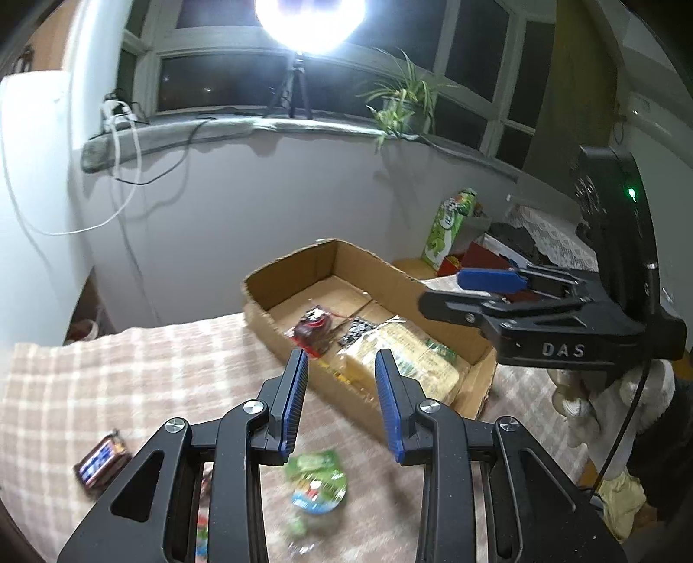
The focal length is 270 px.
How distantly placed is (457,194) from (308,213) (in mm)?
560

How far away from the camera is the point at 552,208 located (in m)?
1.123

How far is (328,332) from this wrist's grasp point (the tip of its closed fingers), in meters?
0.158

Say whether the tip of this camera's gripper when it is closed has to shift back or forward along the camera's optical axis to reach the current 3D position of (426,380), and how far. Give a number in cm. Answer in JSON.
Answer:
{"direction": "forward", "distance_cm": 10.5}

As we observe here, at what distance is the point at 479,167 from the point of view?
2.735ft

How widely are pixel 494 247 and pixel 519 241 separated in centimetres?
22.7

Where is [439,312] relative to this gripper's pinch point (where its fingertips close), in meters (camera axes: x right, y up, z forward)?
(0.056, 0.021, 0.012)

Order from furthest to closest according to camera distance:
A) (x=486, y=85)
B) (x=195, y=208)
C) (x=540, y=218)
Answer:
(x=486, y=85) > (x=540, y=218) > (x=195, y=208)

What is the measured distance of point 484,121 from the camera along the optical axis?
156.4 centimetres

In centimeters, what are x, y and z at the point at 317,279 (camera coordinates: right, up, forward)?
(-3.4, 1.3, 37.7)

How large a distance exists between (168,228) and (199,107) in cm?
84.1

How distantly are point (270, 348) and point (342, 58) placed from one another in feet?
4.683

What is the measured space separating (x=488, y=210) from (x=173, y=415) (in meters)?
1.242

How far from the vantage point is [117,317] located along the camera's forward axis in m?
0.597

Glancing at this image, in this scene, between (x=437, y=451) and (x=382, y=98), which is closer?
(x=437, y=451)

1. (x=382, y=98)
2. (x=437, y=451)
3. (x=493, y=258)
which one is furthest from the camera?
(x=493, y=258)

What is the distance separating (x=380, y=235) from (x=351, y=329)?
595mm

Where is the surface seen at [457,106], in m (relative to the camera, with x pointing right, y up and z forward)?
(0.801, 1.260, 1.401)

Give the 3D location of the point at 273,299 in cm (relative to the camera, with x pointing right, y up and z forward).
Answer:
(-8.2, -1.3, 31.7)

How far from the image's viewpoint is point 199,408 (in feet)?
0.681

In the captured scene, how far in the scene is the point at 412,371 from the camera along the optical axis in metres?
0.242

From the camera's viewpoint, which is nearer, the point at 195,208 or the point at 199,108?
the point at 195,208

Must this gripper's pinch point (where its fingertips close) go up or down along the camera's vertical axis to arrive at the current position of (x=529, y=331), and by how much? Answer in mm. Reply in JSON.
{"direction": "up", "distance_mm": 17}

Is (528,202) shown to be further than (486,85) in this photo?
No

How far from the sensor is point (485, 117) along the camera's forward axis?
1.505 m

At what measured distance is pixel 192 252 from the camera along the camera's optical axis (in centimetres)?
60.9

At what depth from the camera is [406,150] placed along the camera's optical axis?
0.683 m
